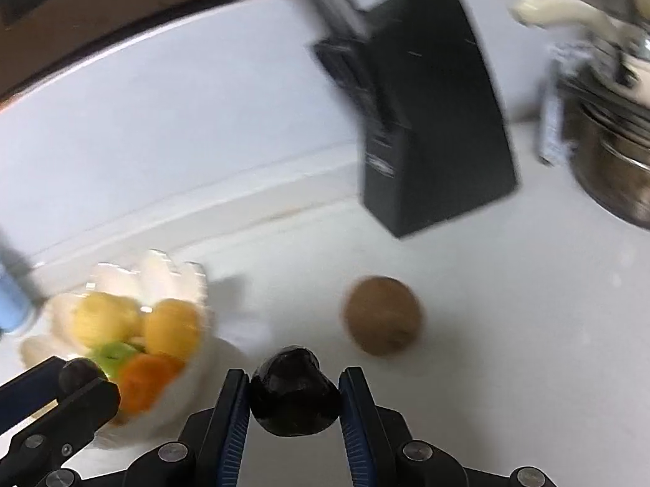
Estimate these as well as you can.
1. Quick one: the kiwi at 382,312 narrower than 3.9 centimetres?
No
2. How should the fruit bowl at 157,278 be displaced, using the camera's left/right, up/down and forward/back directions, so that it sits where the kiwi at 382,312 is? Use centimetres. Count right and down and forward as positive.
18.6, 2.3, -8.8
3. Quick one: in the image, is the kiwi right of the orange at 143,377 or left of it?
right
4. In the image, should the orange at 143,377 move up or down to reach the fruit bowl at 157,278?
up
